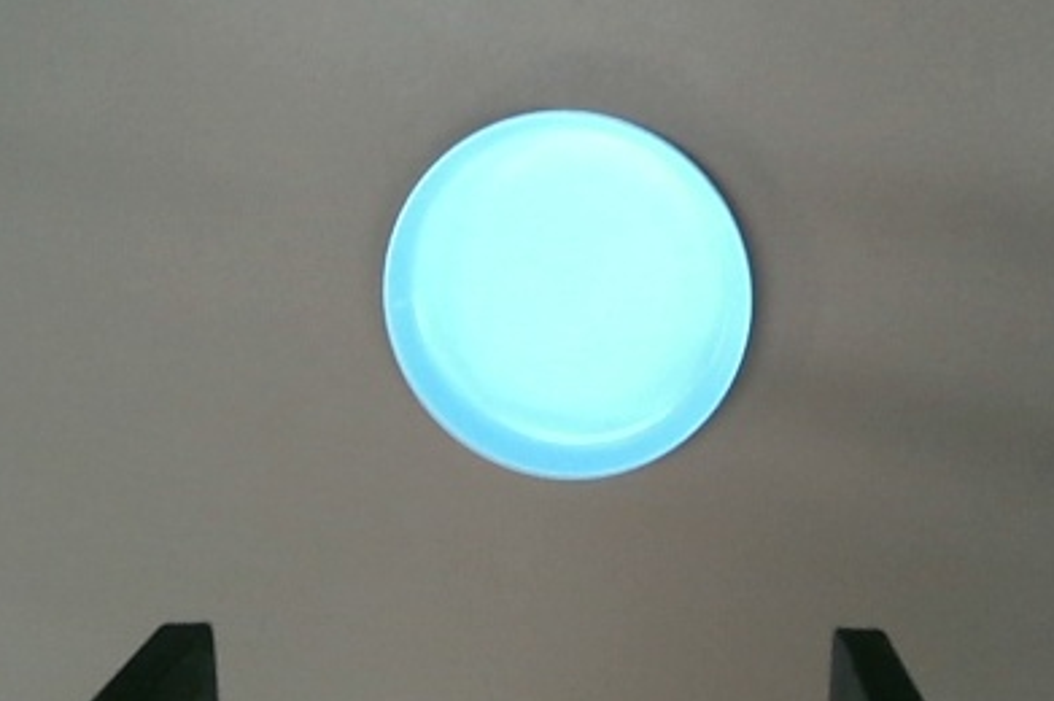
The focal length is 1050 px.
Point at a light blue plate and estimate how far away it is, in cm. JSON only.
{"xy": [564, 279], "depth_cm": 53.3}
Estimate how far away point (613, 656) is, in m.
0.57
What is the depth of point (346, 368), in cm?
56.8
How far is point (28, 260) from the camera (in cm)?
58.7
